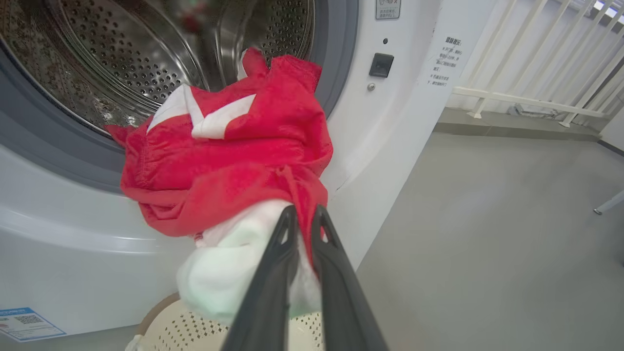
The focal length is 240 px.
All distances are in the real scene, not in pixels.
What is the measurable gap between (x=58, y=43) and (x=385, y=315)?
32.94 inches

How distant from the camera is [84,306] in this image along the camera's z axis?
1.059ft

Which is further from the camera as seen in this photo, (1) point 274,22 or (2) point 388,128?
(1) point 274,22

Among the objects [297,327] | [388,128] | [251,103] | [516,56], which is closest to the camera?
[251,103]

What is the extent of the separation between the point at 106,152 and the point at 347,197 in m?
0.288

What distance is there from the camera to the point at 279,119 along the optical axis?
0.186 metres

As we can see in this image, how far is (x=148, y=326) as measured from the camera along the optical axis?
307 mm

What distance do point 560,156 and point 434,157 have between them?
3.519 feet

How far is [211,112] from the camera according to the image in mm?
196

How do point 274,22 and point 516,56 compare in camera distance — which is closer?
point 274,22

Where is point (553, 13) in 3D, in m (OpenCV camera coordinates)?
(1.349, -0.984, 1.230)

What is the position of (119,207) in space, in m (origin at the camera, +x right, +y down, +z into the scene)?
(-0.216, 0.023, 0.257)

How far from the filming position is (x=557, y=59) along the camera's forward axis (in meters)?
1.435

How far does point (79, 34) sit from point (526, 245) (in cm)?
132.1

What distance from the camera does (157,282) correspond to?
33.0cm

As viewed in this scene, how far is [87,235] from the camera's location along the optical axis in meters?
0.259

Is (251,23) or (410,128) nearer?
(410,128)

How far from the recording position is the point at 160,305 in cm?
32.1

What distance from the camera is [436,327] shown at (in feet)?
1.710

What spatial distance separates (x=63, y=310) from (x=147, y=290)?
0.120 metres

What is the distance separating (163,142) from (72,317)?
34.8 cm

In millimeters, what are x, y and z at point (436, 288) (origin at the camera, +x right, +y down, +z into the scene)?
(313, 258, 599)

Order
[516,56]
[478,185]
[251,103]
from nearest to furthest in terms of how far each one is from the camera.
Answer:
1. [251,103]
2. [478,185]
3. [516,56]
